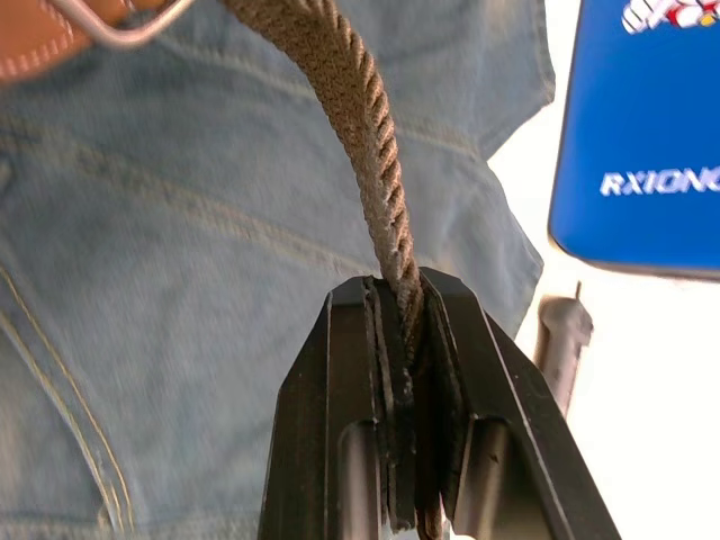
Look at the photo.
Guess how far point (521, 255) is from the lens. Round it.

16 inches.

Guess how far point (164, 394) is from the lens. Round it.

7 inches.

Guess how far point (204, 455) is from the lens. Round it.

8 inches.

